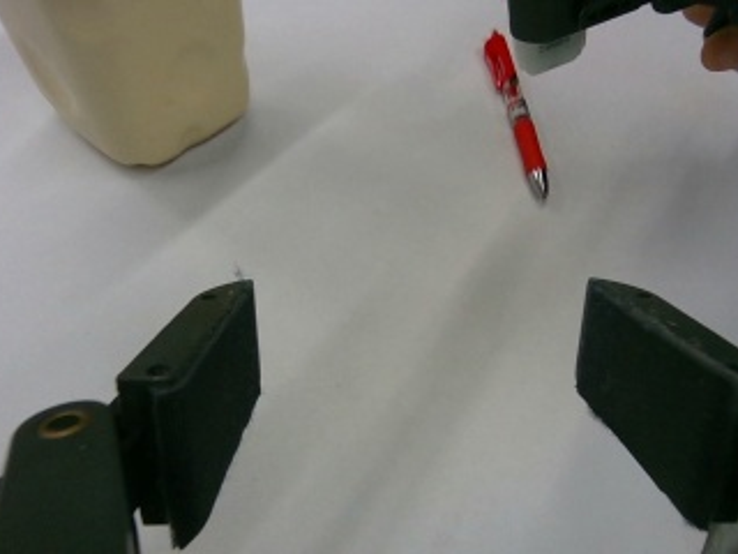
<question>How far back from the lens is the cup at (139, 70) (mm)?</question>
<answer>It's 204 millimetres away.</answer>
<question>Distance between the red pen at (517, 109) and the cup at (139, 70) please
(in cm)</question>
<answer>About 20.2 centimetres.</answer>
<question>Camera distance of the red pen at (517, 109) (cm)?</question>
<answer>I'd estimate 29.3 centimetres.</answer>
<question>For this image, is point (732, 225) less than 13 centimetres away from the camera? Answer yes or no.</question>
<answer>No.</answer>
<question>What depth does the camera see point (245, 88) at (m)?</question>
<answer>The camera is 0.262 metres from point (245, 88).</answer>
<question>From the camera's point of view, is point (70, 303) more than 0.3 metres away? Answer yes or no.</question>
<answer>No.</answer>
